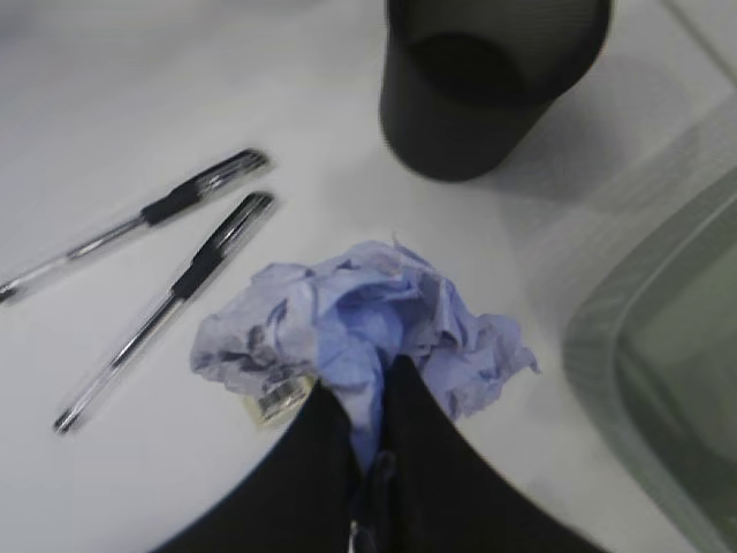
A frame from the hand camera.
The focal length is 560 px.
**Question:** Using depth, how far is the spot at pixel (161,224) from the spot at pixel (491,218)?
**Answer:** They're about 0.176m apart.

**Question:** Between the spot at pixel (255,514) and the spot at pixel (289,145), what's closest to the camera?
**Answer:** That would be the spot at pixel (255,514).

**Question:** what depth is the spot at pixel (161,224) at
**Answer:** It's about 0.302m away.

**Question:** I want to know how far the spot at pixel (112,280) is from the camera.
**Answer:** Roughly 0.298m from the viewpoint.

**Question:** Where along the depth axis is the spot at pixel (491,218), counting from the camera?
**Answer:** Maybe 0.304m.

**Question:** I'd like the distance from the camera to the spot at pixel (586,391).
**Answer:** 0.264m from the camera.

